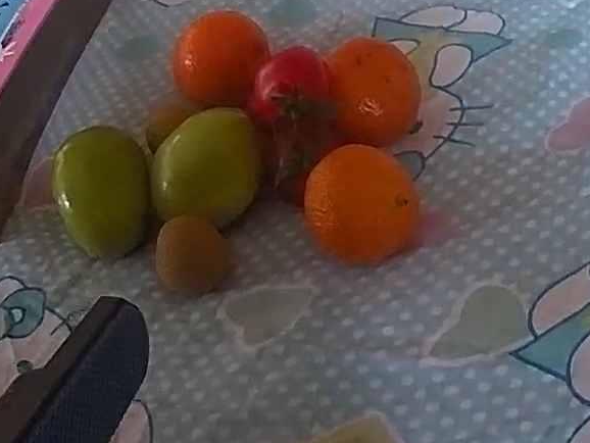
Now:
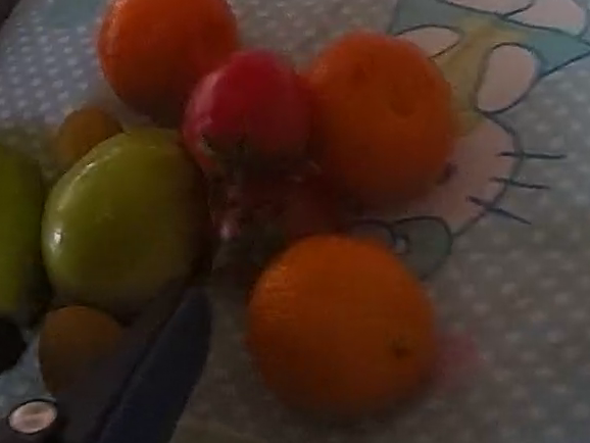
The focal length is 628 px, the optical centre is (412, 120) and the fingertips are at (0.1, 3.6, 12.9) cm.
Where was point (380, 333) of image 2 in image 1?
[390, 196]
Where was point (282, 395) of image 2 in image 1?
[327, 254]
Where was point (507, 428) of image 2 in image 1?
[472, 253]
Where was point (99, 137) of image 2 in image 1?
[182, 118]
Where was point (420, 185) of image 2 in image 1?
[402, 129]
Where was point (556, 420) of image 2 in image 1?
[502, 245]
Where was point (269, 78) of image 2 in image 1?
[307, 59]
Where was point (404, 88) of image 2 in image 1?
[390, 68]
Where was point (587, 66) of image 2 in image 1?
[504, 52]
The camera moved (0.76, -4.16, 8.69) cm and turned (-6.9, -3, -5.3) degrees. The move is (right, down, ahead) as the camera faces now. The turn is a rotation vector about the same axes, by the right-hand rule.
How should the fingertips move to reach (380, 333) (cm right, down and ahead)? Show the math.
In image 1: (390, 196)
Lens distortion: small
Without the rotation = (390, 196) rotated by (6.9, 3, 5.3) degrees = (420, 119)
Parallax in y = 119 − 333 = -214 px
Pixels from centre = 119 − 120 = -1 px
Depth = (focal length × move down − pixels from centre × move ahead) / parallax = (628 × (-4.16) − (-1) × 8.69) / (-214) = (-2612.48 − (-8.69)) / (-214) = -2603.79 / (-214) = 12.2 cm
Right of the camera ≈ -0.6 cm
Down from the camera ≈ 4.3 cm
Offset = (right, down, depth) − fingertips = (-0.6, 4.3, 12.2) − (0.1, 3.6, 12.9) = (-0.7, 0.7, -0.7) cm
Between the fingers? yes
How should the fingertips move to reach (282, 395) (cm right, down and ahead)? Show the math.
In image 1: (327, 254)
Lens distortion: too large to triangulate
Depth ≈ 11.5 cm
Right of the camera ≈ -2.6 cm
Down from the camera ≈ 5.5 cm
Offset = (right, down, depth) − fingertips = (-2.6, 5.5, 11.5) − (0.1, 3.6, 12.9) = (-2.7, 1.9, -1.4) cm
Between the fingers? maybe
